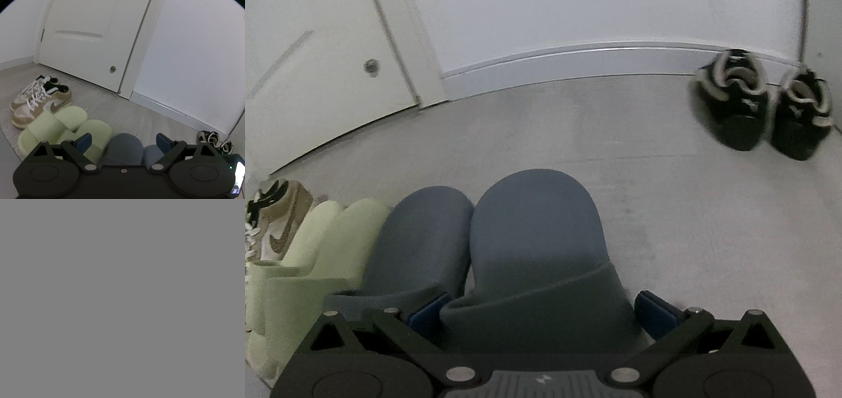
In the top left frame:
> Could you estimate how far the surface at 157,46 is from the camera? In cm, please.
about 48.5cm
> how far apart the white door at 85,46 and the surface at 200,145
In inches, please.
about 26.8in
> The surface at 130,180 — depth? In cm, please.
about 4.9cm
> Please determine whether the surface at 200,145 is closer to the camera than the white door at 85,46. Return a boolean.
true
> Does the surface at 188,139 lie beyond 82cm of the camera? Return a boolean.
false
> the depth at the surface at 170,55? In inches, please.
about 19.2in
